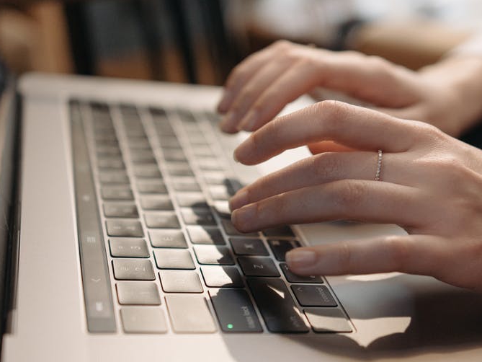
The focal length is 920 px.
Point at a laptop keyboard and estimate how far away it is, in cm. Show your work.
Pixel: (179, 233)
Edges: (70, 116), (347, 332)
Size in the image = sqrt((347 - 70)^2 + (332 - 116)^2) = 351 px
True size ≈ 18.5 cm
Depth = focal length * true size / size in the image = 920 * 18.5 / 351 = 48.5 cm
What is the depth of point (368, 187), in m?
0.444
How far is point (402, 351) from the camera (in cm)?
41.7
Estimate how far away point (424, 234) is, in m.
0.442
